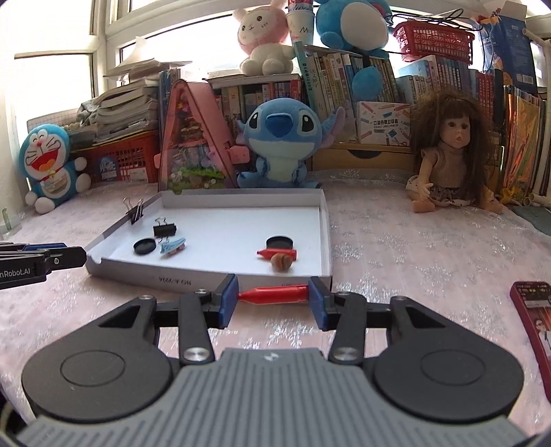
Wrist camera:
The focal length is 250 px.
Can you tell me whether the black disc located at (145, 245) or the triangular pink dollhouse located at (187, 143) is closer to the camera?
black disc

Can you tell me whether the small blue shoe located at (173, 245) or the doll located at (444, 154) is closer to the camera?
small blue shoe

Can you tell me whether the binder clip located at (164, 229) or the Stitch plush located at (279, 143) is closer to the camera?
binder clip

Can you tell me whether the surface at (173, 16) or the surface at (221, 117) is closer to the camera?
surface at (221, 117)

Can you tell me whether the surface at (84, 85) or the surface at (432, 173) is closer to the camera?
surface at (432, 173)

Can you tell me whether the surface at (394, 122) or the surface at (327, 311) is closer to the camera?
surface at (327, 311)

Tell me how far into the scene the surface at (311, 220) sits, measured from the camera. Use centimeters.
38.7

